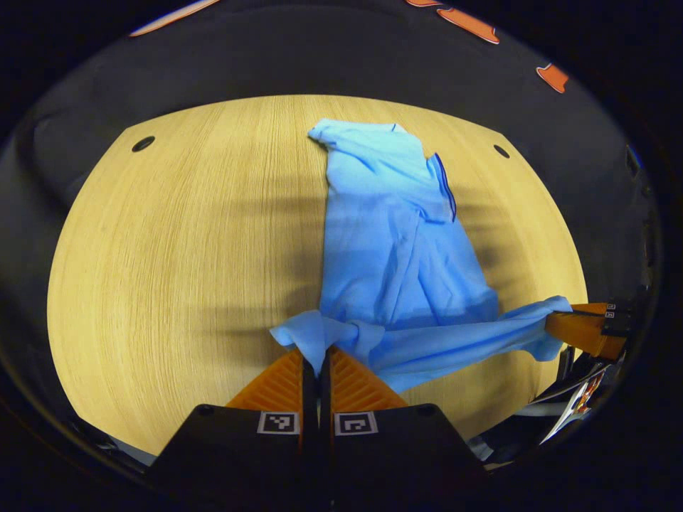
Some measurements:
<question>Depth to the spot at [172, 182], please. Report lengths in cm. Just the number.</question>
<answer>26.8</answer>
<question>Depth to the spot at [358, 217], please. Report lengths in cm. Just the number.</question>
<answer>26.2</answer>
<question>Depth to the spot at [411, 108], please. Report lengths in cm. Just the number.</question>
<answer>45.0</answer>
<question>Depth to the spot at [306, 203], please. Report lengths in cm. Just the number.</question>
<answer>27.4</answer>
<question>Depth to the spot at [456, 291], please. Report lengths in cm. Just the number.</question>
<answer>24.6</answer>
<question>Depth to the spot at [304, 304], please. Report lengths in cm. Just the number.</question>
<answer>21.8</answer>
